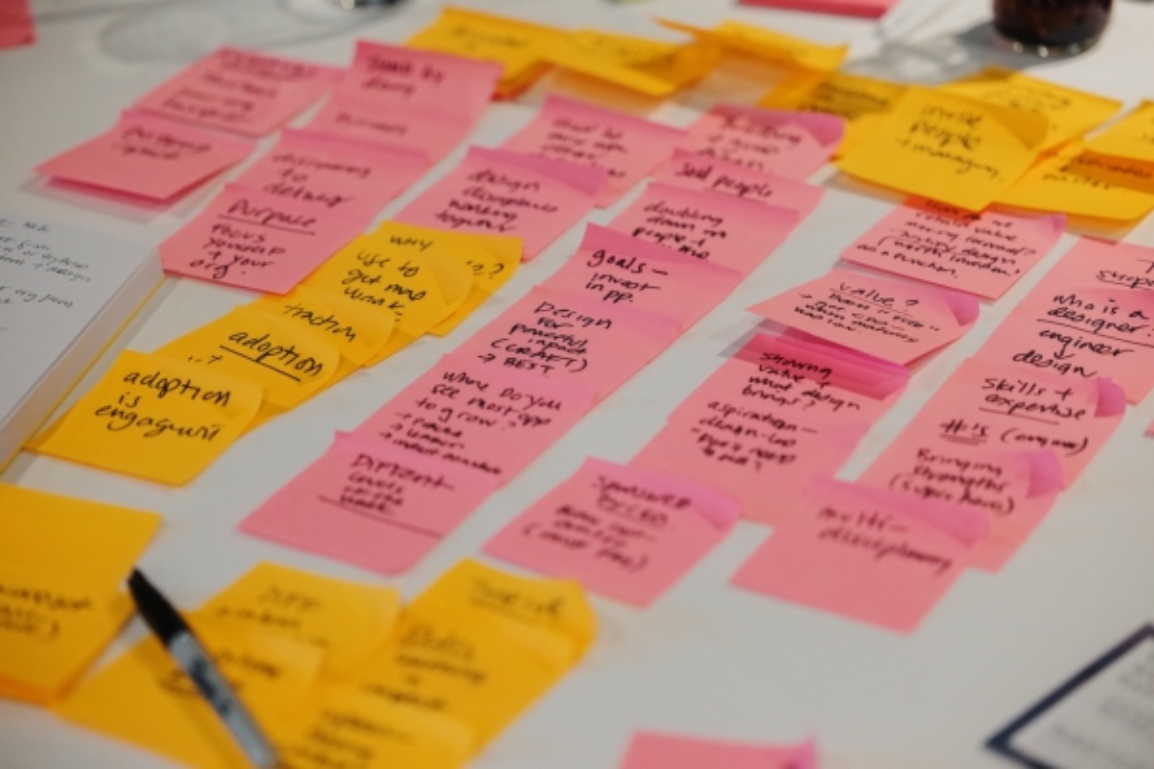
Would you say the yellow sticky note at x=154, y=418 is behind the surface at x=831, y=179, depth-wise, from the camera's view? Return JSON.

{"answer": false}

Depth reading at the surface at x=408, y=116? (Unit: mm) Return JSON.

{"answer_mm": 1132}

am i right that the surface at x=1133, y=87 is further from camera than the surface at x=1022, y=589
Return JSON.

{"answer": true}

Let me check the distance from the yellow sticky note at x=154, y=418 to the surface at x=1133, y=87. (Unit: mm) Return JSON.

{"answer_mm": 557}

